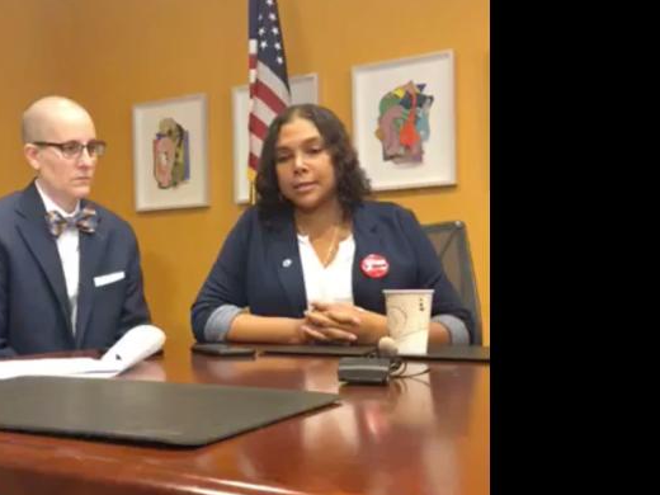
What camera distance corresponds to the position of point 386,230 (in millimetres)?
1989

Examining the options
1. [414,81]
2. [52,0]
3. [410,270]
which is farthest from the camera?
[52,0]

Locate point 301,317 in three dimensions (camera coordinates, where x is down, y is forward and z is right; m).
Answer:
(0.18, 1.91, -0.07)

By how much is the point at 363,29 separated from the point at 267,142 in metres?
1.57

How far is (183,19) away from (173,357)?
2.76 metres

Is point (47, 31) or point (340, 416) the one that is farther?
point (47, 31)

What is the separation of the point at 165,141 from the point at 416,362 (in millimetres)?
2806

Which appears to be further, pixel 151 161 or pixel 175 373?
pixel 151 161

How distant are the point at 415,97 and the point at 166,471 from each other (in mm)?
2931

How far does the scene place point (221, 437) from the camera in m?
0.60

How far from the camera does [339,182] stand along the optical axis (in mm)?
2035

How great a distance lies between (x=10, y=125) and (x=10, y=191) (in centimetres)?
33

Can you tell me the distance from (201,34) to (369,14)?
2.83 ft

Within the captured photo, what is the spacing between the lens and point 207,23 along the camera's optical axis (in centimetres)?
371

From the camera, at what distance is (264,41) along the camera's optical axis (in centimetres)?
330

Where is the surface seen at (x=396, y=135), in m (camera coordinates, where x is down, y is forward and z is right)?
(-0.48, 3.36, 0.28)

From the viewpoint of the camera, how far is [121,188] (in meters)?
3.92

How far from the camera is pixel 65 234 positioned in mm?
2038

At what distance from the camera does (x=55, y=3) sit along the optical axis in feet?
12.8

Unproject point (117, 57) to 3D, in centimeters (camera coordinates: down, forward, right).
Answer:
(-101, 391, -112)

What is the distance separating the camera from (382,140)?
3.38 meters

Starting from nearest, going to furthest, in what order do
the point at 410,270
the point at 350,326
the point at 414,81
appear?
the point at 350,326 < the point at 410,270 < the point at 414,81

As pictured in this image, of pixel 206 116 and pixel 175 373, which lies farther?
pixel 206 116
